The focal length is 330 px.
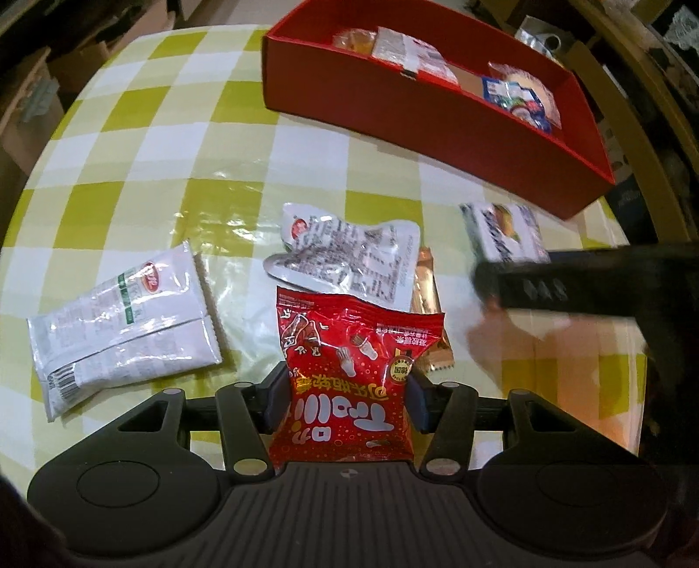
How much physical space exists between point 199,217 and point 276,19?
1.084 ft

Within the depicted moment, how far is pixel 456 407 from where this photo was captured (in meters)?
0.09

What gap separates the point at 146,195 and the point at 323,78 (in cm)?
14.6

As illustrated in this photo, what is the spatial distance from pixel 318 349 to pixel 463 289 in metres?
0.12

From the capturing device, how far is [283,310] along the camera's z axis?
0.15 meters

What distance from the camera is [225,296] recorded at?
0.18 meters

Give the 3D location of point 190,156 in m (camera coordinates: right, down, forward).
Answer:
(-0.115, -0.101, 0.202)

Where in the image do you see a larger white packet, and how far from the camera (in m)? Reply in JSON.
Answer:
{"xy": [127, 323], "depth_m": 0.150}

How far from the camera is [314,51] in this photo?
163 mm

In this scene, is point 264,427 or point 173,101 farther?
point 173,101

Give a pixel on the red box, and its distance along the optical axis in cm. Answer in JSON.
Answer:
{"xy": [437, 118], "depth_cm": 19.5}

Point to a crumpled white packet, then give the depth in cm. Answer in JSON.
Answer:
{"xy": [350, 258], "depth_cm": 18.5}

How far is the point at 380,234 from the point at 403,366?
0.292 feet

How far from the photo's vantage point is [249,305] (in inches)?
7.23

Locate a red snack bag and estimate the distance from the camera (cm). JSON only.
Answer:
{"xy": [350, 350], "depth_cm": 13.9}

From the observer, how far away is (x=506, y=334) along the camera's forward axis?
20.7cm

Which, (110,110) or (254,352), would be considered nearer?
(254,352)

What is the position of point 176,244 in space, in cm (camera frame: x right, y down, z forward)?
(-10.9, -3.2, 18.4)

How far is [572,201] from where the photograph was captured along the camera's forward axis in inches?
8.55

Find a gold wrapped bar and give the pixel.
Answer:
[430,306]

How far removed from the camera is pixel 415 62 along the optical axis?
0.17m

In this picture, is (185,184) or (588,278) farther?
(185,184)

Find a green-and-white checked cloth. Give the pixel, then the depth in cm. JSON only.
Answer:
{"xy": [175, 153], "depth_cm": 20.0}
